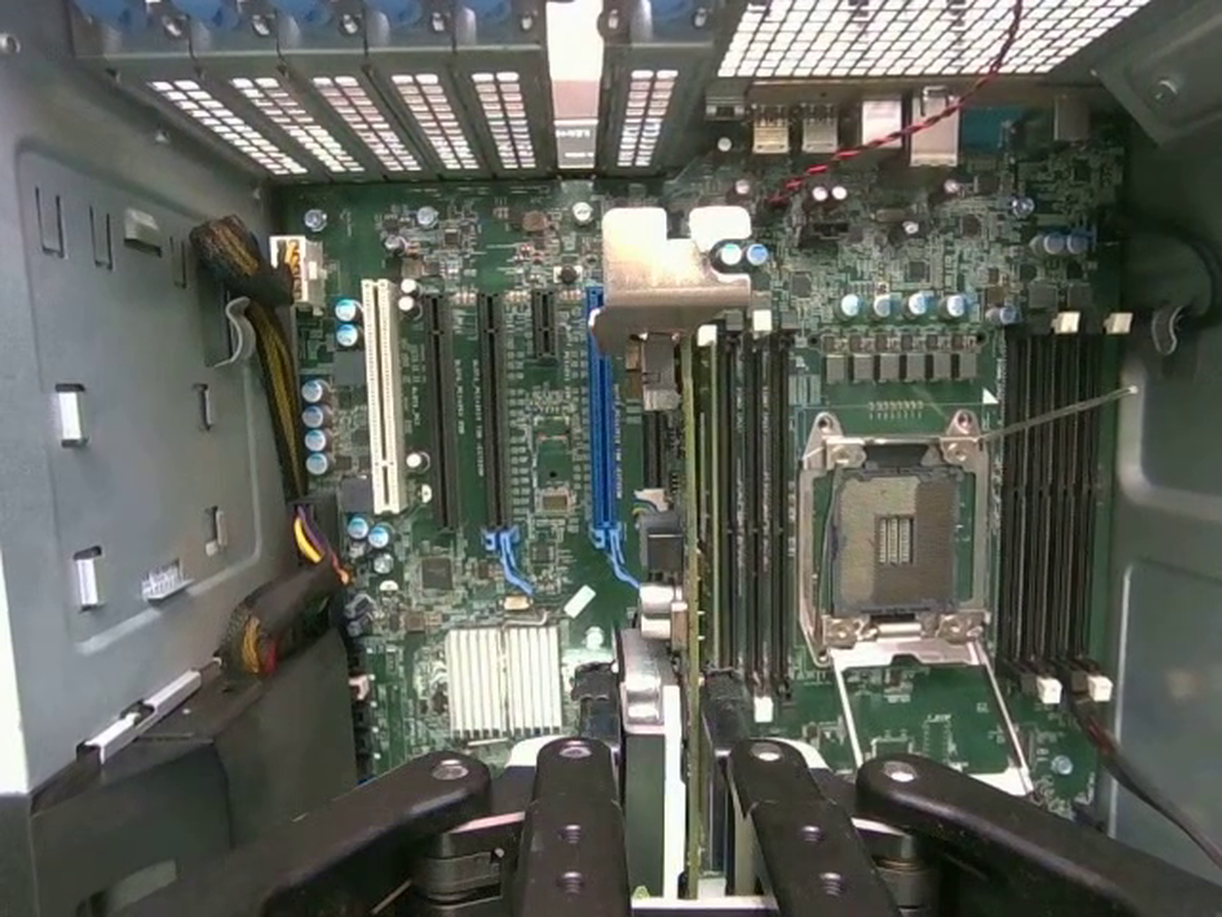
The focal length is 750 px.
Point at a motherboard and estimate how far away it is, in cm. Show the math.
Location: (531, 478)
Opposite edges: (305, 422), (1108, 466)
Apparent size = sqrt((1108 - 305)^2 + (466 - 422)^2) = 804 px
Actual size ≈ 31.7 cm
Distance = focal length * actual size / apparent size = 750 * 31.7 / 804 = 29.6 cm
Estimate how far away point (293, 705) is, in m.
0.230
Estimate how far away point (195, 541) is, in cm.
22.3
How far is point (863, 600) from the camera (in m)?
0.300
